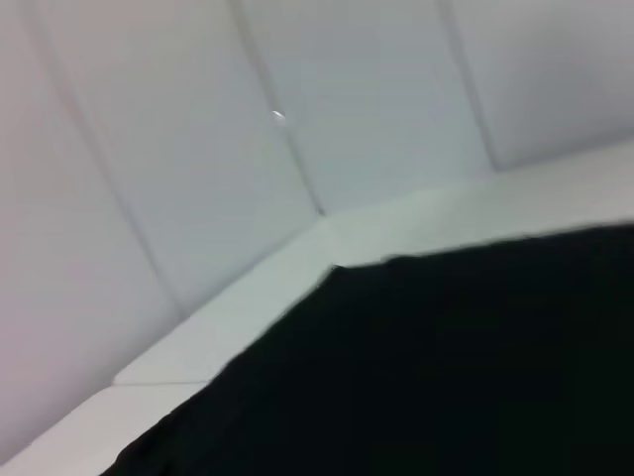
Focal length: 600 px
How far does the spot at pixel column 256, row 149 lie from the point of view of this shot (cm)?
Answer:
118.2
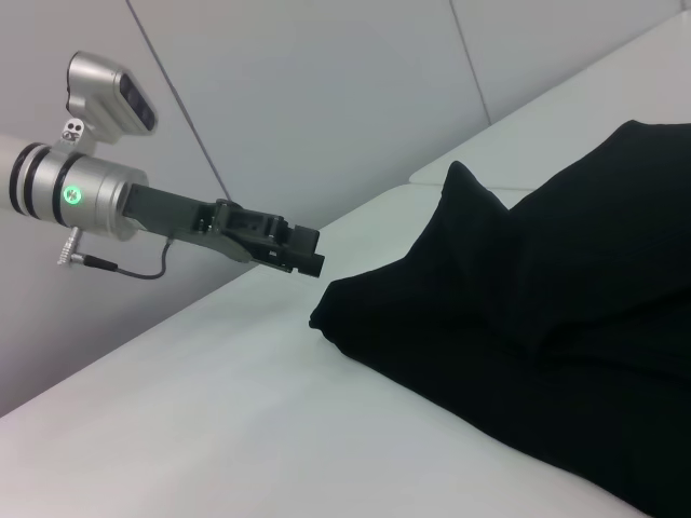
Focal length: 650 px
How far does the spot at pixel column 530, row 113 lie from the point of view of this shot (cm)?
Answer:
93.0
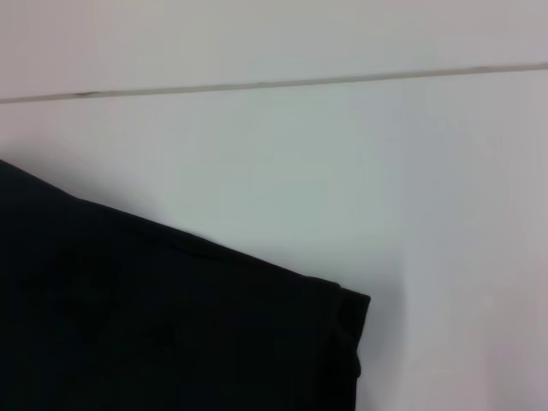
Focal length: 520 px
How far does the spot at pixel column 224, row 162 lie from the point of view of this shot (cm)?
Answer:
31.6
